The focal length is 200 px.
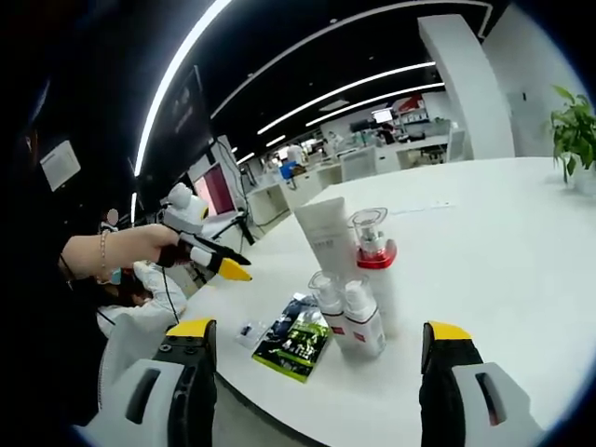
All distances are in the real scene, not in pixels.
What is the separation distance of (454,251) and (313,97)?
5.221m

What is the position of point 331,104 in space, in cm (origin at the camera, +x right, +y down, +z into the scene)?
(59.3, -364.8, 473.9)

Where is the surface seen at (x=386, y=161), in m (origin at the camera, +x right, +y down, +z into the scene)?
(0.942, -0.870, 2.175)

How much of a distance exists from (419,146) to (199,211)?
2.439 m

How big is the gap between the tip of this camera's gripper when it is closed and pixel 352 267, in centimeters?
8.6

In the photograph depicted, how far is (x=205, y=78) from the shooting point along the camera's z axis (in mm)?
2153

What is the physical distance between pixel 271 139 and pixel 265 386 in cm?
586.8

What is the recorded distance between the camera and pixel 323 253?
0.221 m

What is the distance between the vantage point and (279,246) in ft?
2.170

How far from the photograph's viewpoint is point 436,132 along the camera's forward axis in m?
2.712

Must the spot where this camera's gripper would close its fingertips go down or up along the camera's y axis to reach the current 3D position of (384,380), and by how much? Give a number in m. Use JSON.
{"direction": "down", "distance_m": 0.115}

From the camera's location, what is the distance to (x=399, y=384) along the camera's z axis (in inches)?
6.02

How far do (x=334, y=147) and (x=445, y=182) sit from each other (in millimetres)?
4968

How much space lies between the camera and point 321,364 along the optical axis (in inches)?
8.64

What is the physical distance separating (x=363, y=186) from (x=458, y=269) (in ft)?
2.519

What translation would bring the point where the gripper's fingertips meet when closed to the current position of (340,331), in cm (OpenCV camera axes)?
(2.4, 5.9, 7.8)

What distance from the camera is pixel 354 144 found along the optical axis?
15.978 ft

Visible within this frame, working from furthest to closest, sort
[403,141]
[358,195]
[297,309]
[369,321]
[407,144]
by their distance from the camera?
[403,141] > [407,144] > [358,195] > [297,309] > [369,321]

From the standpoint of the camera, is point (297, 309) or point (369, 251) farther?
point (297, 309)

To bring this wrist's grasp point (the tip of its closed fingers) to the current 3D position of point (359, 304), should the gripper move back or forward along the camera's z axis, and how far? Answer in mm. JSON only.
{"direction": "forward", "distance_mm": 42}

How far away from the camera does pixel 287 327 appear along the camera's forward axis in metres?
0.304

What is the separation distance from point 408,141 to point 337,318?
3223mm

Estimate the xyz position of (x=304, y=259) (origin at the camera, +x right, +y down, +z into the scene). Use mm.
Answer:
(-14, 71, 514)

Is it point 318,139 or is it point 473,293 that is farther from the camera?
point 318,139

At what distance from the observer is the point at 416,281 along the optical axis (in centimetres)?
28.7

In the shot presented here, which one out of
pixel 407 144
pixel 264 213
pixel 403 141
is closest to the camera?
pixel 407 144

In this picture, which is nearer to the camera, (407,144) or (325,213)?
(325,213)
